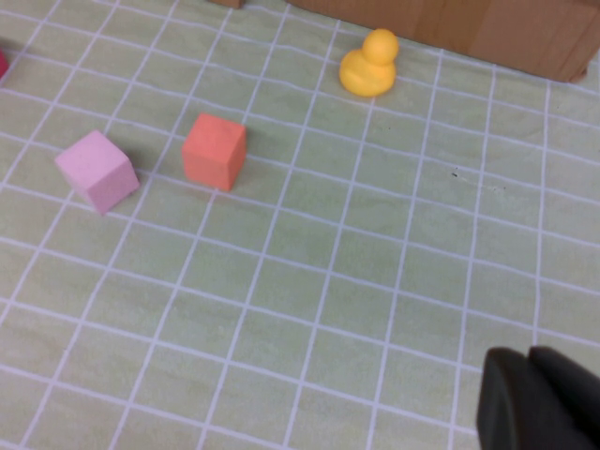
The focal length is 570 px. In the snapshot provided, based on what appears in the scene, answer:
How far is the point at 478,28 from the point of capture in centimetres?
48.2

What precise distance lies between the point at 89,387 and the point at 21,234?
0.394ft

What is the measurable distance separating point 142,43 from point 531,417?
1.550ft

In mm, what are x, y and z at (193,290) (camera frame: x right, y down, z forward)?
(-70, 34, 380)

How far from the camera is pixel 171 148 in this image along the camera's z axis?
43.4 cm

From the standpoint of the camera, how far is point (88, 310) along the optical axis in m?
0.367

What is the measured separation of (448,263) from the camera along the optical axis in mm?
406

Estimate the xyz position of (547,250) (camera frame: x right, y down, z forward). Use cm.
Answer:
(18.3, 0.8, 41.9)

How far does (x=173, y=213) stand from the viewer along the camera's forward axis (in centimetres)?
40.7

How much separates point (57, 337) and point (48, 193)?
10.9 centimetres

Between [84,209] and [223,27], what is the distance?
0.692 ft

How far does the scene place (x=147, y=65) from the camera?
1.553 feet

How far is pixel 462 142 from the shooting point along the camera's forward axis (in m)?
0.462

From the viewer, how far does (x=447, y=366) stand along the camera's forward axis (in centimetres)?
37.0

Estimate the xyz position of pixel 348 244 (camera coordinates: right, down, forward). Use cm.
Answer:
(3.6, 0.4, 40.8)

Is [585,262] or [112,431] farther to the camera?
[585,262]

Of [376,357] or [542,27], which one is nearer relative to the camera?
[376,357]

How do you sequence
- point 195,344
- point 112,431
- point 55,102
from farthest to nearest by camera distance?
point 55,102, point 195,344, point 112,431

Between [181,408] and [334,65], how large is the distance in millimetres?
310

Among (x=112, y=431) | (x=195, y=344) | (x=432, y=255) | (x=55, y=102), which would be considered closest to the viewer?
(x=112, y=431)

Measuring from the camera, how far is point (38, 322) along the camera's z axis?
36.0 centimetres

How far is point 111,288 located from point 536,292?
0.291 meters

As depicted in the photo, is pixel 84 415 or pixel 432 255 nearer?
pixel 84 415
